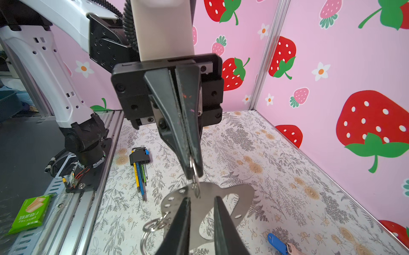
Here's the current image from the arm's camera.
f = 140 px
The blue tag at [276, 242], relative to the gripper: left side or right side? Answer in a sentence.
For alignment with the blue tag at [276, 242], the direction of travel is right.
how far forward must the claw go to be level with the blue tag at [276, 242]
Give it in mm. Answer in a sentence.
Ignoring sideways offset, the blue tag at [276, 242] is ahead of the fingertips along the tool axis by 111 mm.
